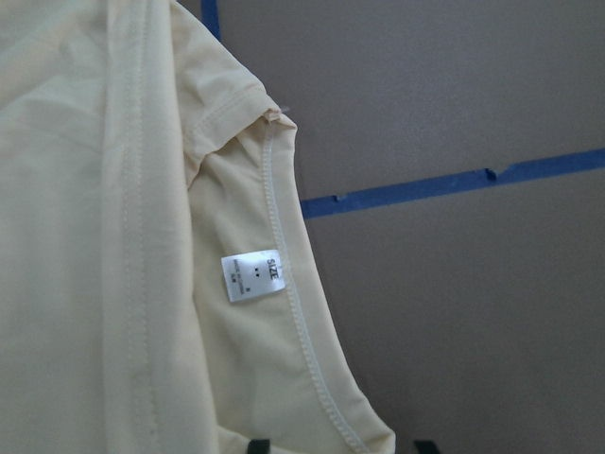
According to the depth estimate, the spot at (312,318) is 18.6 cm from the camera.
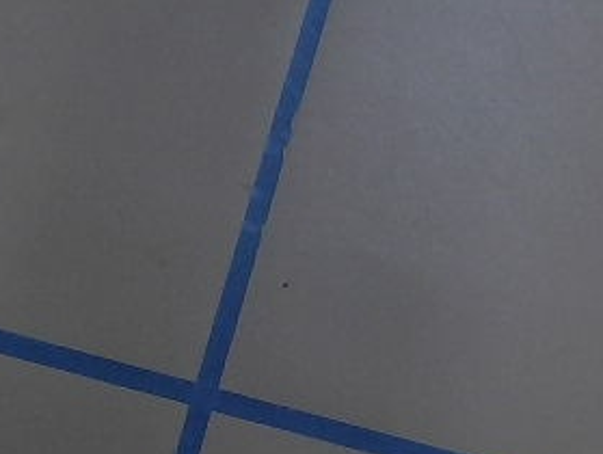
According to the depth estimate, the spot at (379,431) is 42.2 cm from the camera.
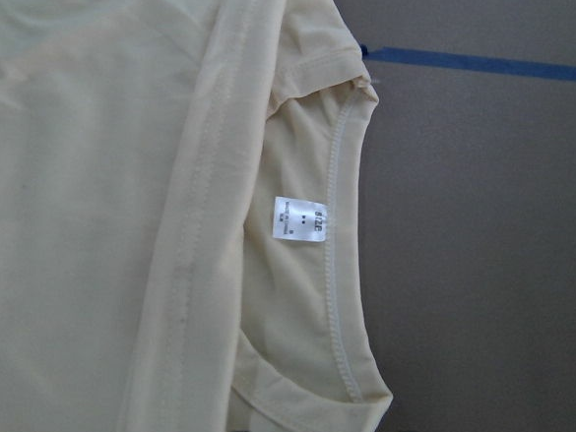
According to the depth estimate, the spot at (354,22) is 26.3 cm from the camera.
